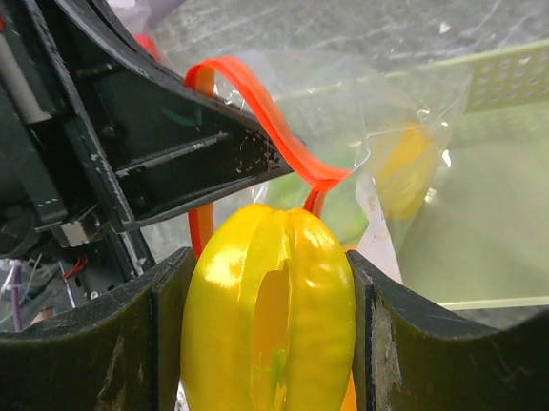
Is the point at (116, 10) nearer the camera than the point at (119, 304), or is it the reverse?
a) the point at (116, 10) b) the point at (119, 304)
b

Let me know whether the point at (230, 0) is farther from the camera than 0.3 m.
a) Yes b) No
a

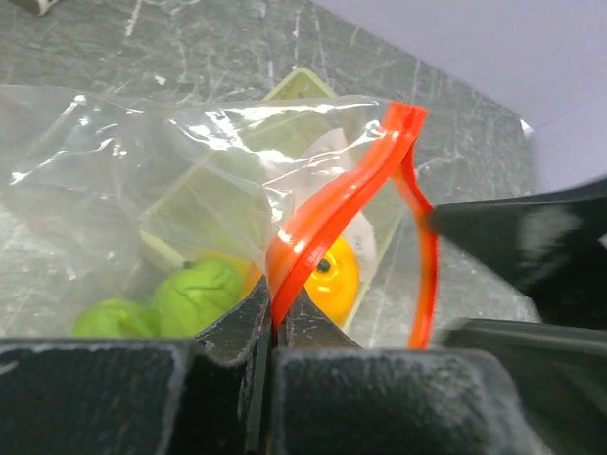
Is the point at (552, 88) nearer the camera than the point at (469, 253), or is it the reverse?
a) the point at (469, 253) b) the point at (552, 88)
a

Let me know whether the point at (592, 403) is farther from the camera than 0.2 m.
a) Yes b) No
b

